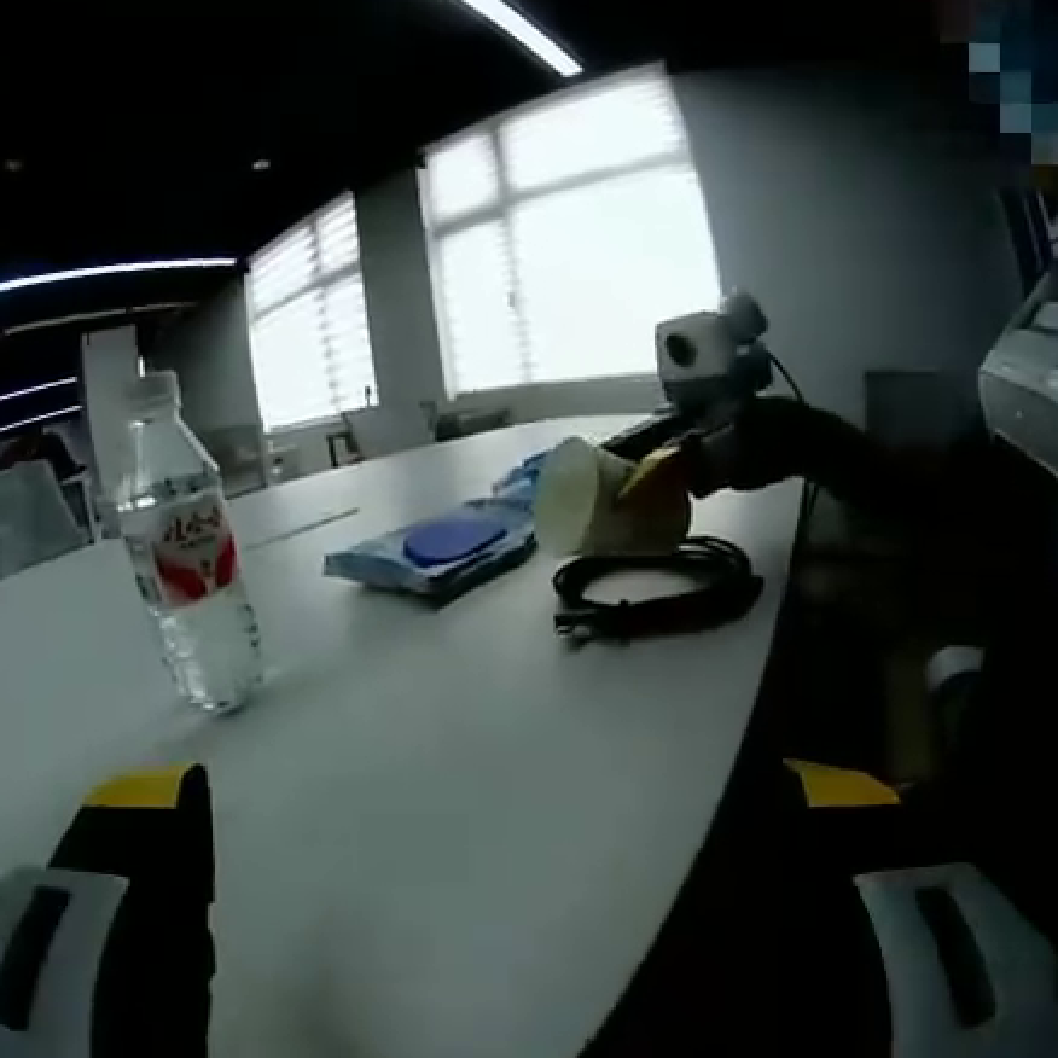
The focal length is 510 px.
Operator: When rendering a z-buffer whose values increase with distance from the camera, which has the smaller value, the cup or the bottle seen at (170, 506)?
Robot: The bottle
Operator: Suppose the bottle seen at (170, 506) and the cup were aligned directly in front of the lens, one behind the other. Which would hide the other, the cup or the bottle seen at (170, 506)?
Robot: The bottle
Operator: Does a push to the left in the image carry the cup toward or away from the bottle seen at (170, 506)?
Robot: Toward
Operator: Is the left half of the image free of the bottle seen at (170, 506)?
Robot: No
